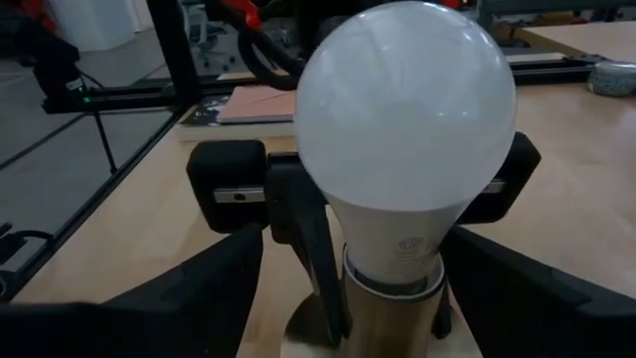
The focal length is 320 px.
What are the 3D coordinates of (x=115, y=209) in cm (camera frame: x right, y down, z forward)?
(-21.7, 3.1, 34.0)

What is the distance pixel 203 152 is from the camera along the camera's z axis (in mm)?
171

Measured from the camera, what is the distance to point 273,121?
17.70 inches

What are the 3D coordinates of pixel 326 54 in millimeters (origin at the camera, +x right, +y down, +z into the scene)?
(1, -30, 77)

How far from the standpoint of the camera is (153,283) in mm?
66

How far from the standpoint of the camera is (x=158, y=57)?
359.3 centimetres

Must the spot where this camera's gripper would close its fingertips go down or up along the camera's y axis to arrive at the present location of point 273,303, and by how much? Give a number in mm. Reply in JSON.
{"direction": "down", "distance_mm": 71}

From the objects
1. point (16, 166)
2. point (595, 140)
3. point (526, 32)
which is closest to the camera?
point (595, 140)

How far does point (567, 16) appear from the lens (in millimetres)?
2107

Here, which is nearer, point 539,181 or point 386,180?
point 386,180

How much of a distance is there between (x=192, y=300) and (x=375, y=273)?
0.06m

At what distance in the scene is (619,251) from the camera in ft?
0.82

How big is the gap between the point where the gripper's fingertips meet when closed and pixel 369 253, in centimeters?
1.5

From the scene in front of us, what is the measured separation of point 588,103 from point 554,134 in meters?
0.13

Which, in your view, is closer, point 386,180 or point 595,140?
point 386,180

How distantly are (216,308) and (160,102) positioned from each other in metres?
0.60

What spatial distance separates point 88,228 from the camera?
0.32m

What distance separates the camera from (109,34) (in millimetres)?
3944

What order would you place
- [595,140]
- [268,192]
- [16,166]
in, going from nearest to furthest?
[268,192] < [595,140] < [16,166]

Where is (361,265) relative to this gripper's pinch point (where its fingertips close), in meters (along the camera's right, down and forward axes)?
(0.003, 0.009, -0.003)

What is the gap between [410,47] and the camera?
0.07 metres

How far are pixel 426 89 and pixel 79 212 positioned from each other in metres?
0.39

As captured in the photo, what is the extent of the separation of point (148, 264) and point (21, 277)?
0.10 metres

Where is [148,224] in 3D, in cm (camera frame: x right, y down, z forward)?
(-17.0, 4.3, 31.6)

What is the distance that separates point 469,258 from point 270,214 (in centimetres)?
11.3

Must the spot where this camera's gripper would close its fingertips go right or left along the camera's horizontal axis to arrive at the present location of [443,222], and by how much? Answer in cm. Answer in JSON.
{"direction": "right", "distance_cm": 2.0}

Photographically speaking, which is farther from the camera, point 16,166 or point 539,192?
point 16,166
